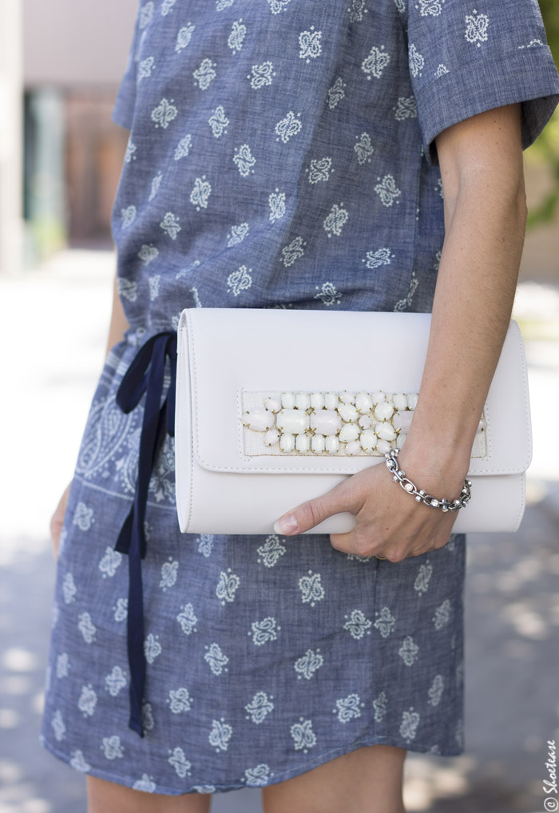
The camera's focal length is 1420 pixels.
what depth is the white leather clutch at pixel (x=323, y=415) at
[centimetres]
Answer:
Approx. 108.7 cm
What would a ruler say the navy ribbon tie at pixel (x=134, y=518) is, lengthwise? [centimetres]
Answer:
Approx. 33.1 cm
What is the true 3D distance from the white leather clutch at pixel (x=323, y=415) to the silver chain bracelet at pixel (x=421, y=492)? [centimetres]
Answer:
Approx. 10.0 cm
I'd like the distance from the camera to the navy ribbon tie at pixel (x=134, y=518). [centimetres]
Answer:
Approx. 118.0 cm
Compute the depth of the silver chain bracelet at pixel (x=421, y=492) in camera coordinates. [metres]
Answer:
Approx. 1.044 m
